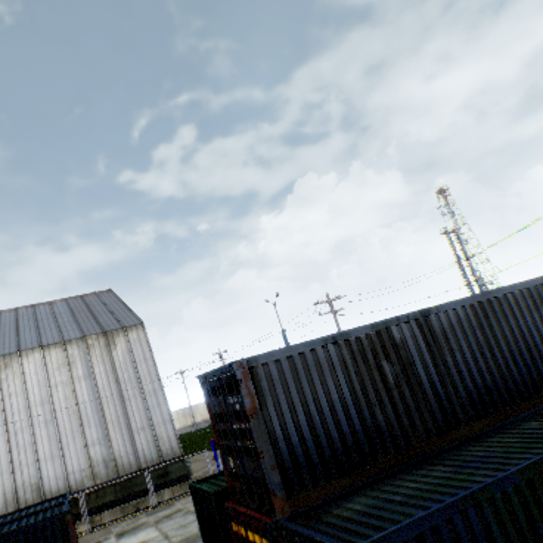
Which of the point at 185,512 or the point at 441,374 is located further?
the point at 185,512

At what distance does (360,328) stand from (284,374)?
2.24 metres

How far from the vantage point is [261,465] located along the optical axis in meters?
9.14

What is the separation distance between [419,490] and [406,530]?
1.86 m

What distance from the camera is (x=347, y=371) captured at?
10.6m

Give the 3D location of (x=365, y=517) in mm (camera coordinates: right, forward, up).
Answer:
(1505, 8219, -4151)

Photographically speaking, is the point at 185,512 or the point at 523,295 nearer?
the point at 523,295

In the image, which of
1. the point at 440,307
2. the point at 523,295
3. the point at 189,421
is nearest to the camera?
the point at 440,307

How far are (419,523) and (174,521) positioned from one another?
19014 mm

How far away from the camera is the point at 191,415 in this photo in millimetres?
77221

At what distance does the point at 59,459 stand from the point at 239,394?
930 inches

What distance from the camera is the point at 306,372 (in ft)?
33.4

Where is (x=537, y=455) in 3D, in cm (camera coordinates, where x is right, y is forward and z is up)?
(470, 922, -334)

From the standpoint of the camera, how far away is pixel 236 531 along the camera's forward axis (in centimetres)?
1075

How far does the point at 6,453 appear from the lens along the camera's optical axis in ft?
87.7

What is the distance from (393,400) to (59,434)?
24841mm

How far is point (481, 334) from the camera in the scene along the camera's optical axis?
12.5m

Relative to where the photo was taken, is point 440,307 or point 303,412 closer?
point 303,412

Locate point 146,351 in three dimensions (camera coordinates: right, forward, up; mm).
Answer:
(-9074, 32994, -5913)

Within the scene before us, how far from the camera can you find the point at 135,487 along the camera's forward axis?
2853 cm

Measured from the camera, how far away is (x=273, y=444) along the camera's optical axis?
939 centimetres

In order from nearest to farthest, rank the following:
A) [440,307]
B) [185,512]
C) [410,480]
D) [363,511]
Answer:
[363,511] < [410,480] < [440,307] < [185,512]

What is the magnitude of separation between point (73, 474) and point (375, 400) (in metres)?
24.1
